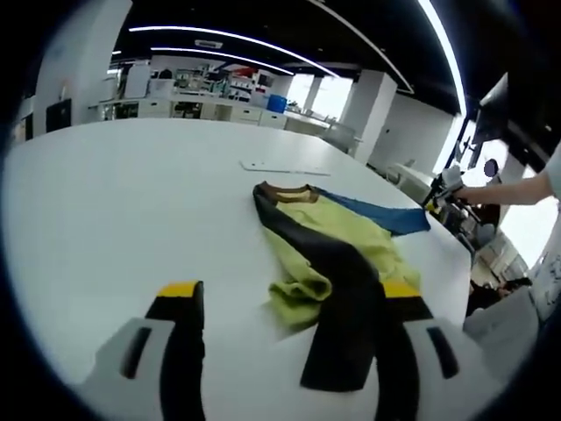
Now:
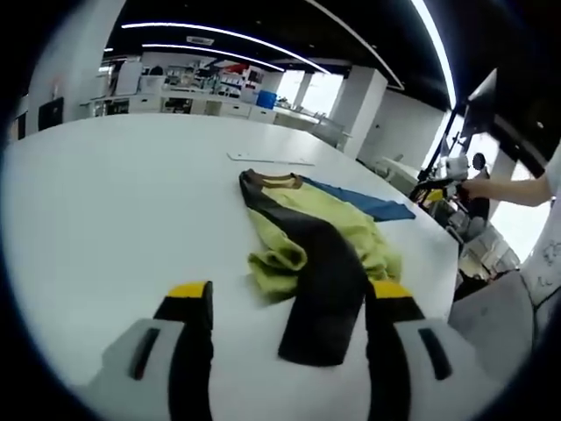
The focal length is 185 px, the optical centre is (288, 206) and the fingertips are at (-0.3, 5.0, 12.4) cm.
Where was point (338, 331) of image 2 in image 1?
[359, 354]
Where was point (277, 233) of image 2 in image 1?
[301, 262]
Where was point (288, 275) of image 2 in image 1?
[311, 304]
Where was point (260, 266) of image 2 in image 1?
[283, 296]
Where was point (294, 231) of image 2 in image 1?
[315, 254]
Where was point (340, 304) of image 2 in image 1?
[361, 325]
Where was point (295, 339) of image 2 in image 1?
[318, 368]
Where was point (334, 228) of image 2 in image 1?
[353, 248]
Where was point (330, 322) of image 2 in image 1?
[350, 344]
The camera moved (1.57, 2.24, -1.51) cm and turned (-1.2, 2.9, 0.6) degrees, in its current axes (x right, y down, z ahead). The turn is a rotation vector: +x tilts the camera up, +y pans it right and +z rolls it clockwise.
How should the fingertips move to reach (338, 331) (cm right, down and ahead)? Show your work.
Same point in image 1: (359, 354)
Lens distortion: too large to triangulate
Estimated depth ≈ 14.7 cm
Right of the camera ≈ 4.9 cm
Down from the camera ≈ 12.2 cm
From the fingertips = (right, down, depth) − fingertips = (4.9, 12.2, 14.7) − (-0.3, 5.0, 12.4) = (5.2, 7.2, 2.3) cm
Would the fingertips close on that exact spot? no
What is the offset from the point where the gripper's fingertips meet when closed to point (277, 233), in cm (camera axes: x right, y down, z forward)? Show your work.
Same point in image 1: (301, 262)
Lens distortion: small
Without the rotation = (301, 262) rotated by (1.2, -2.9, -0.6) degrees = (292, 258)
Disparity in y = 258 − 233 = 25 px
Pixels from centre = 258 − 206 = 52 px
Depth = (focal length × move down − pixels from centre × move ahead) ÷ disparity = (185 × 2.24 − 52 × (-1.51)) ÷ 25 = (414.4 − (-78.52)) ÷ 25 = 492.92 ÷ 25 = 19.7 cm
Right of the camera = (x − centre x) × depth ÷ focal length = (277 − 288) × 19.7 ÷ 185 = -1.2 cm
Down from the camera = (y − centre y) × depth ÷ focal length = (233 − 206) × 19.7 ÷ 185 = 2.9 cm
From the fingertips = (right, down, depth) − fingertips = (-1.2, 2.9, 19.7) − (-0.3, 5.0, 12.4) = (-0.9, -2.1, 7.3) cm
Would the fingertips close on that exact spot? no
